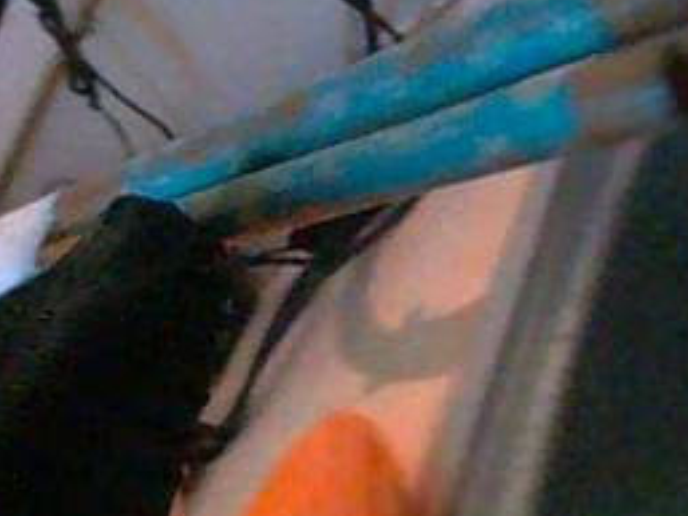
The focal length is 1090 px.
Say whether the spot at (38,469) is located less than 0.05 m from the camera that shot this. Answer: nope
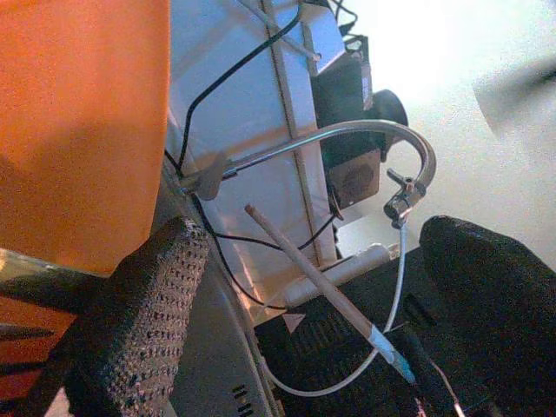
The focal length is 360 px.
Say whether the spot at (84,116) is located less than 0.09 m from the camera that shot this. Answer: nope
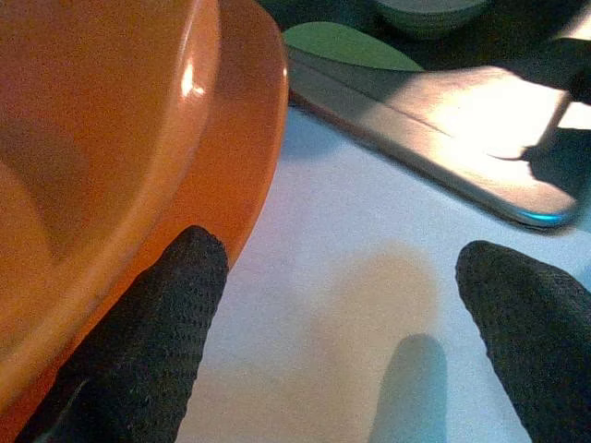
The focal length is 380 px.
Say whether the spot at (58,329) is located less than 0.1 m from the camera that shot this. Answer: yep
